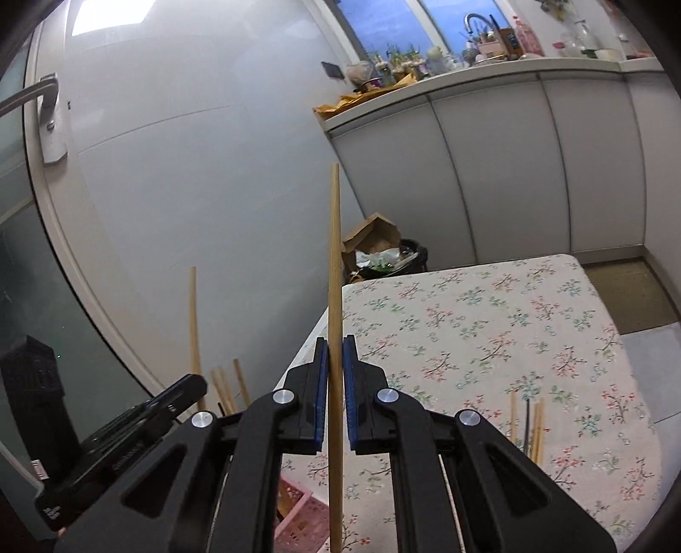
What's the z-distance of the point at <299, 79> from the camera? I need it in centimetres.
It's about 77.5 cm away.
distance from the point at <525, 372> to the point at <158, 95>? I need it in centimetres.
Roughly 85.9 cm in a straight line.
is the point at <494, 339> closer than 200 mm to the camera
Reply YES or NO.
NO.
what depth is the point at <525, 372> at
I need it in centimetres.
Close to 27.4 cm.
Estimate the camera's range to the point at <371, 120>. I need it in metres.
The depth is 0.784 m.
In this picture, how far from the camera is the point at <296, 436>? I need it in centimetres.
6.7 cm or so.
